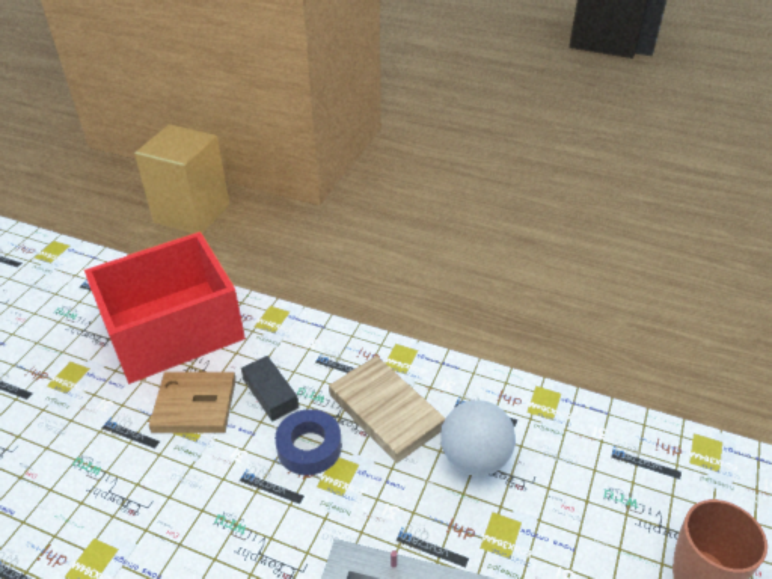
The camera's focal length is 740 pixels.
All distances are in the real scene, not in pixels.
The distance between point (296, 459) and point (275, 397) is 74 mm.
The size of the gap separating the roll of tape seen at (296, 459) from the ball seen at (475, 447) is 92 mm.
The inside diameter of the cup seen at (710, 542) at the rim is 55 mm.
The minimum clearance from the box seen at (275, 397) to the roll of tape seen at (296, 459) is 15 mm.
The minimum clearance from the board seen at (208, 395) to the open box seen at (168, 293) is 12 mm.
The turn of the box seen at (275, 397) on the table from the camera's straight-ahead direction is 34°.
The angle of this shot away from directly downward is 47°.
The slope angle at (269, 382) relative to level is 0°.
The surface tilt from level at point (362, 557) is 0°.
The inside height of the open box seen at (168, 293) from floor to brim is 67 mm.
